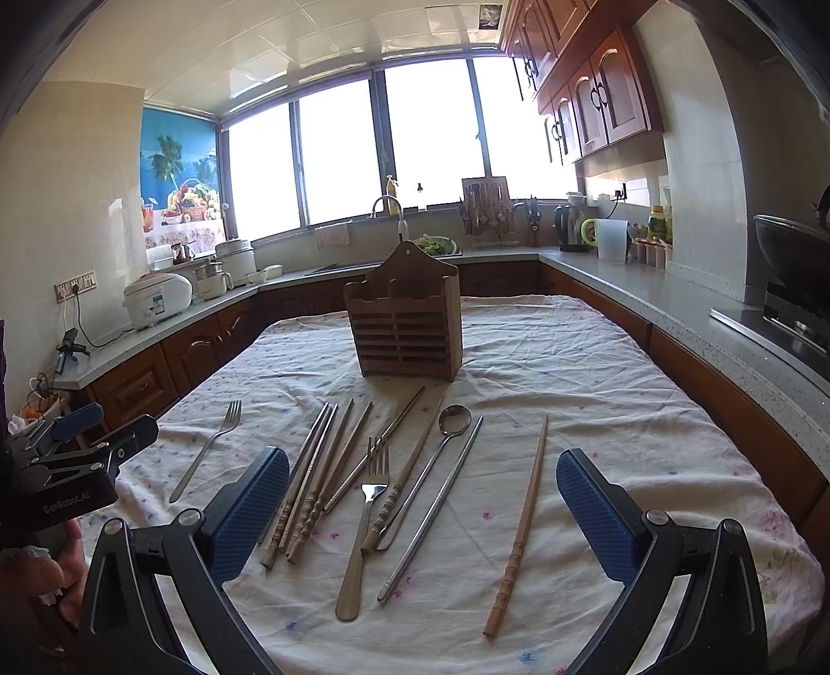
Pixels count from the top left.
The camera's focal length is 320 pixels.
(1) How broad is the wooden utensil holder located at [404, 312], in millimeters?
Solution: 155
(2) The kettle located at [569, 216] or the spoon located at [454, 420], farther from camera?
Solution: kettle
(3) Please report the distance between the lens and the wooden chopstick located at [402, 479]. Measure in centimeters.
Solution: 26.2
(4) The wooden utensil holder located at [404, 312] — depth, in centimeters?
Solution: 41.1
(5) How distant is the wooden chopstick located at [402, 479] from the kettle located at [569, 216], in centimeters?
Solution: 144.5
